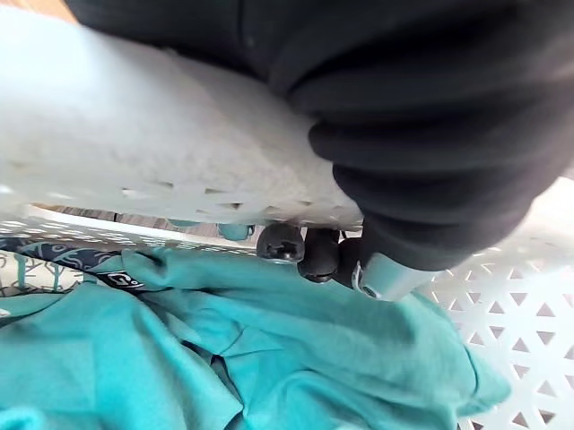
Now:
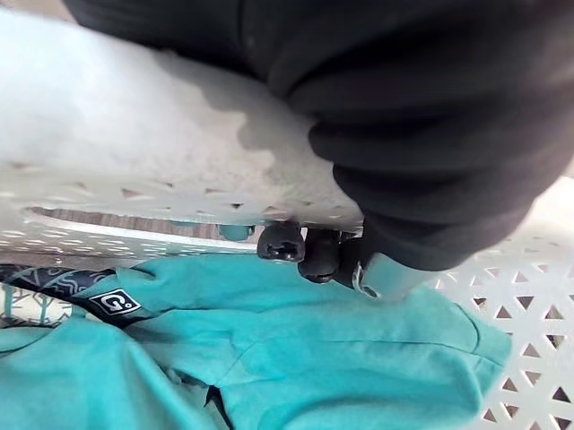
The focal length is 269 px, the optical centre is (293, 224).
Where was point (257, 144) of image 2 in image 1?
moved
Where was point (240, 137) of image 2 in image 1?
moved
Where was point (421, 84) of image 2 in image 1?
on the gripper
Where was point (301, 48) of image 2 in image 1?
on the gripper
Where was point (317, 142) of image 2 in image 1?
on the gripper
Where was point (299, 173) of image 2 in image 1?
moved
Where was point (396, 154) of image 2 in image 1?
on the gripper
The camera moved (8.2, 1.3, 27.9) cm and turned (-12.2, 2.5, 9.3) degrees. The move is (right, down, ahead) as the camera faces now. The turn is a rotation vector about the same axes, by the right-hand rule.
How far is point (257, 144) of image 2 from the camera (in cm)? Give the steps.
Match in image 1: it moved, so can't triangulate
Depth by eye ≈ 6.8 cm
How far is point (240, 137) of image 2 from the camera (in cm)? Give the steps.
Match in image 1: it moved, so can't triangulate
Depth by eye ≈ 6.6 cm
